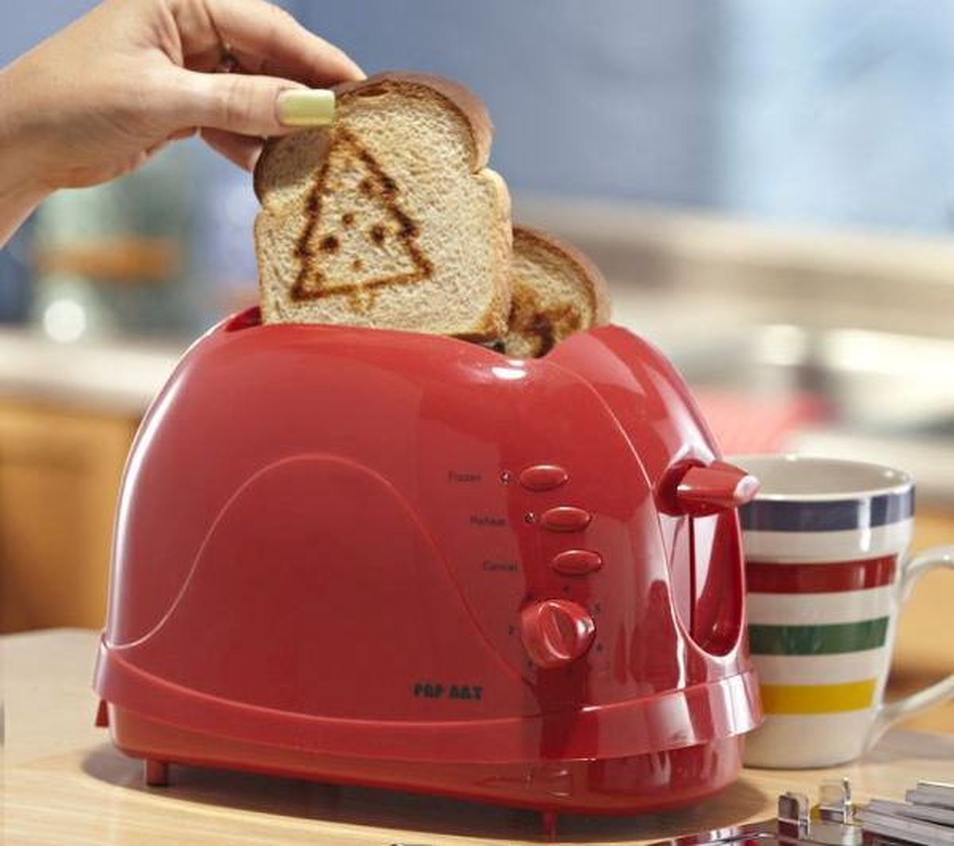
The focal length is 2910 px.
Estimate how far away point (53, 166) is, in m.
1.34
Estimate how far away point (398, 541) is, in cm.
113.9
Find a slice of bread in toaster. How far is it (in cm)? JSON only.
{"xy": [388, 213], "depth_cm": 121.5}
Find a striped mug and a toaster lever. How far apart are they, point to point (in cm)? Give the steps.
Striped mug: at (827, 605), depth ≈ 121.9 cm
Toaster lever: at (714, 488), depth ≈ 113.2 cm
Gap across the image ≈ 7.4 cm
Depth gap = 121.9 - 113.2 = 8.7 cm
Total distance = √(gap across the image² + depth gap²) = √(7.4² + 8.7²) = 11.4 cm
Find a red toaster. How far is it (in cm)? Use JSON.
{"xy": [433, 573], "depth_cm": 113.5}
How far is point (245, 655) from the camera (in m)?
1.17
